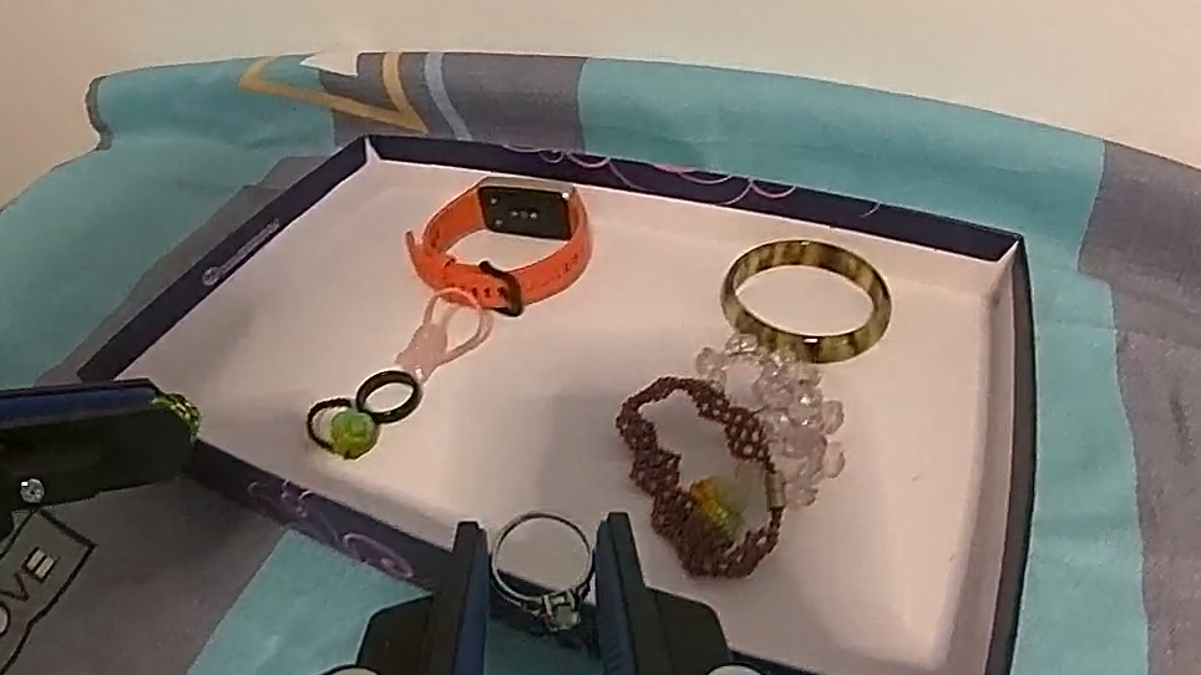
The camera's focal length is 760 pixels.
Prompt: With y measured upward from the image's bottom edge, which of the orange watch or the green bead at <354, 431> comes first when sorting by y ascending? Format: JSON
Response: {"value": "the green bead"}

Prompt: Would swinging the camera left bring the green bead at <354, 431> closer to the middle of the image? Format: JSON
Response: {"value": "yes"}

Prompt: Measuring distance in pixels from the image's bottom edge, which of the green bead at <354, 431> or the orange watch is farther? Format: JSON
Response: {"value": "the orange watch"}

Prompt: Once the photo is flipped left to right, which side of the frame holds the green bead at <354, 431>, left or right? Format: JSON
Response: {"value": "right"}

